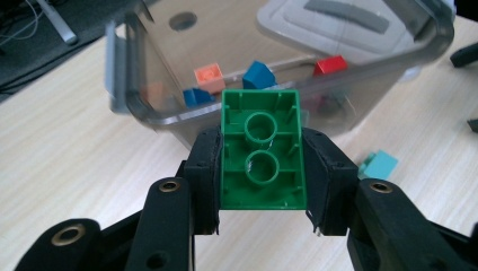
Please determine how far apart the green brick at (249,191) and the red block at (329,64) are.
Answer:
24.2 centimetres.
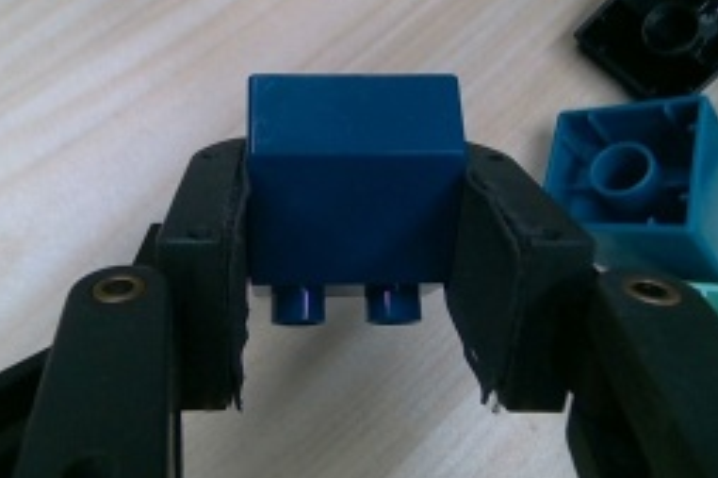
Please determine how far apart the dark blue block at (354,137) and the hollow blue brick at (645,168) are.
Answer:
8.0 centimetres.
